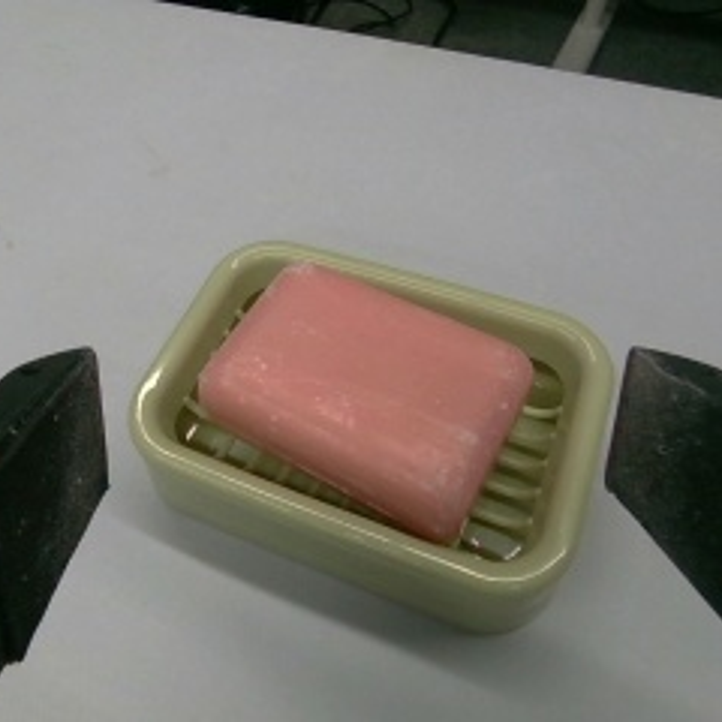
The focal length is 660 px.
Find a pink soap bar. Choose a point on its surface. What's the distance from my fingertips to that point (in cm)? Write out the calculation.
Where the fingertips would meet: pixel (354, 411), depth ≈ 11.2 cm
Pink soap bar: pixel (350, 380), depth ≈ 16.6 cm
Ahead = object depth - fingertip depth = 16.6 - 11.2 = 5.4 cm
Right of the fingertips ≈ 0.4 cm
Down from the fingertips ≈ -0.4 cm
Straight-line distance = √(ahead² + right² + down²) = √(5.4² + 0.4² + (-0.4)²) = 5.4 cm
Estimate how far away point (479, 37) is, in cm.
147.6
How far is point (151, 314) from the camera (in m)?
0.244
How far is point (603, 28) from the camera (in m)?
1.377
